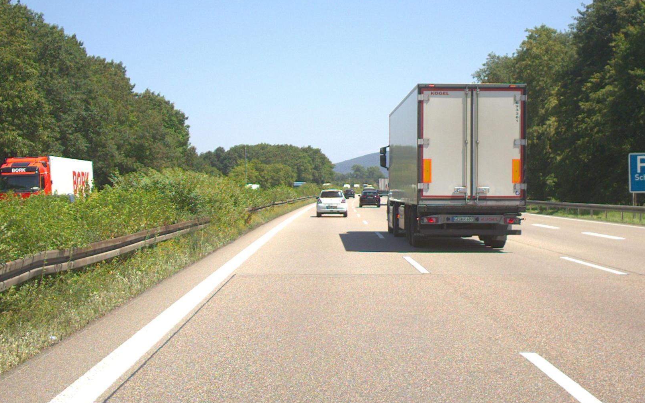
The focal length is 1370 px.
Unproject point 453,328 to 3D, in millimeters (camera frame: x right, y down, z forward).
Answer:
(1419, 1369, 14760)

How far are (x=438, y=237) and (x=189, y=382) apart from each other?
23.9m

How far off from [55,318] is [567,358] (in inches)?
225

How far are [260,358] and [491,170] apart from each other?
64.7 feet

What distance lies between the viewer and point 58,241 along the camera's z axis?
51.2ft

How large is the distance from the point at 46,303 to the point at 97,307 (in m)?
0.87

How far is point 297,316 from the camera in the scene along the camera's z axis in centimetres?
1611

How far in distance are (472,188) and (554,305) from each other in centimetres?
1358

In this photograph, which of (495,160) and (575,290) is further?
(495,160)

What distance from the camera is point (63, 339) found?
44.1 feet

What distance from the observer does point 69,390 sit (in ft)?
33.7

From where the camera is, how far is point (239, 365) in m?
11.7

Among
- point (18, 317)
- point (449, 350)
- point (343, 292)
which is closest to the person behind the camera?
point (449, 350)

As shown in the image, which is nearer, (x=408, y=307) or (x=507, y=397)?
(x=507, y=397)

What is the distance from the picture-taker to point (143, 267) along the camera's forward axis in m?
23.4

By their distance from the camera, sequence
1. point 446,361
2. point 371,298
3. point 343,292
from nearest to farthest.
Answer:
1. point 446,361
2. point 371,298
3. point 343,292

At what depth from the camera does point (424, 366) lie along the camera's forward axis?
1151 cm

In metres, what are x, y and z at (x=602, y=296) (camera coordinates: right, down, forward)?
(3.97, 1.33, 19.36)

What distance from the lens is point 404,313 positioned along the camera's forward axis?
1640cm

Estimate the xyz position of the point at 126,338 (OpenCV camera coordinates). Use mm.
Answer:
(-1969, 1365, 13716)

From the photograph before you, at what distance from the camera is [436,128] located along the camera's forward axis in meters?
30.9

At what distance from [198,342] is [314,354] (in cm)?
140

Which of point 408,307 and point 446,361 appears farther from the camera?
point 408,307
